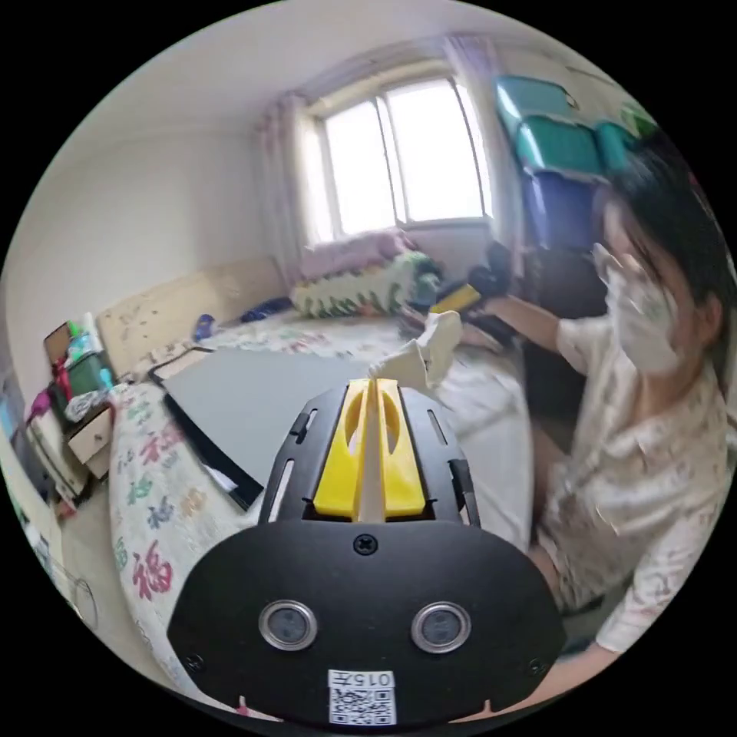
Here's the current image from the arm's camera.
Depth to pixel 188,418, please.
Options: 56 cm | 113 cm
56 cm

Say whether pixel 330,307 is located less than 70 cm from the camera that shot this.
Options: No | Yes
No

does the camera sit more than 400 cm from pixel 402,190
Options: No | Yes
No

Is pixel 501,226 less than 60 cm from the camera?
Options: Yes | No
No

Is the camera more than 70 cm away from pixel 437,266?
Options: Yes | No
Yes

